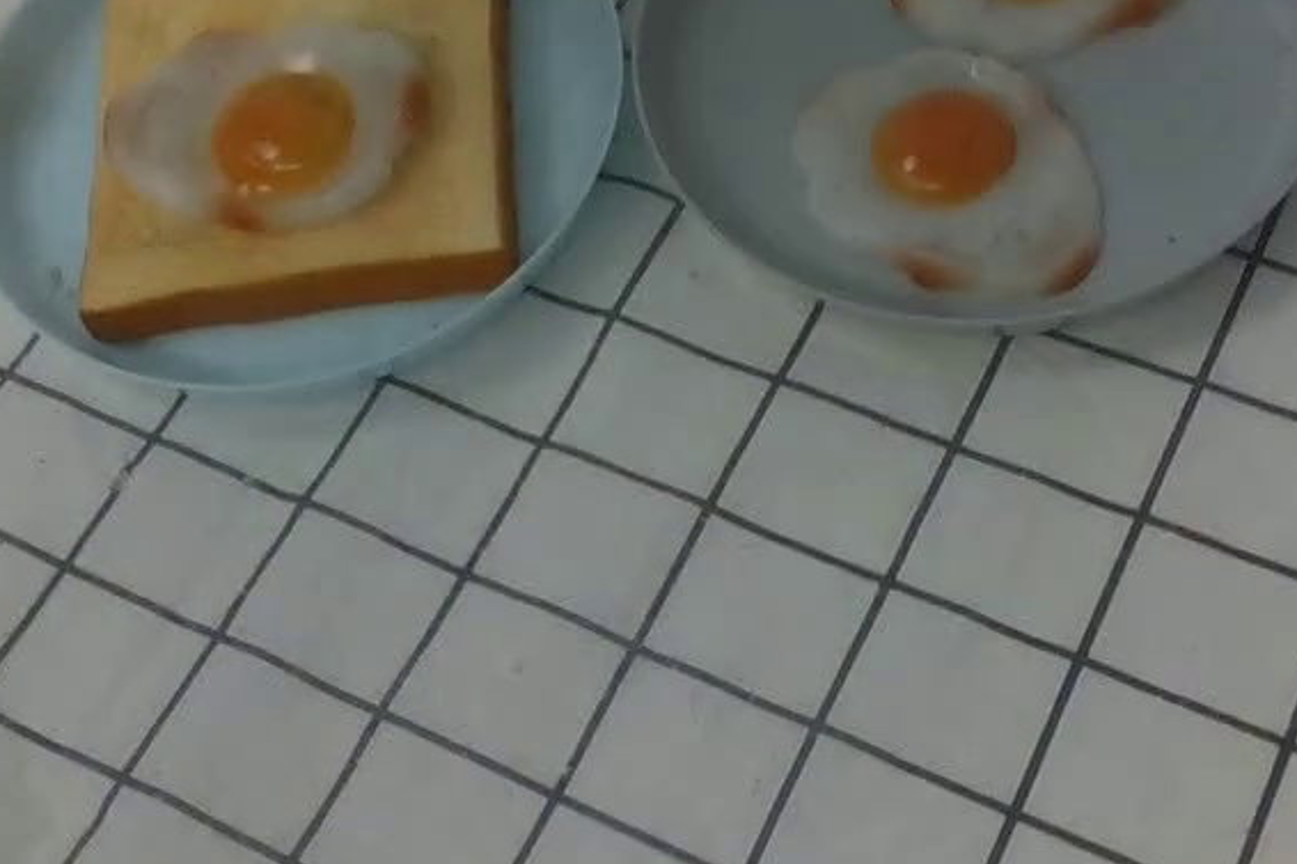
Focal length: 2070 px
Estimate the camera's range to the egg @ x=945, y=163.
Estimated at 54.2 centimeters.

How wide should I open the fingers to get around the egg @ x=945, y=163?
Around 7.5 centimeters across.

